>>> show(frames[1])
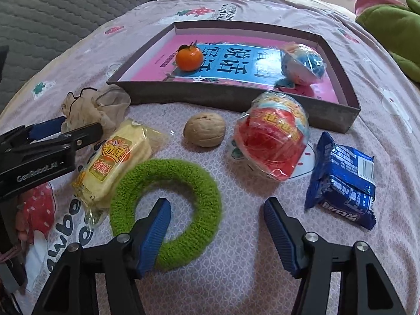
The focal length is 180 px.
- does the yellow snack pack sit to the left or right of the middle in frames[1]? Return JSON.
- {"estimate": "left"}
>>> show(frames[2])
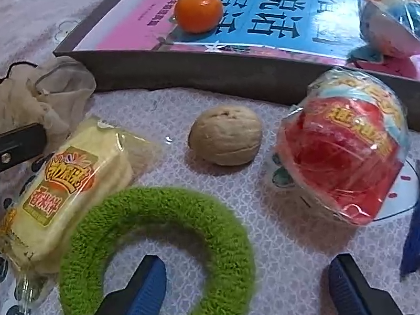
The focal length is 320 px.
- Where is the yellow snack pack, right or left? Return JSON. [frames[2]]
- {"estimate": "left"}
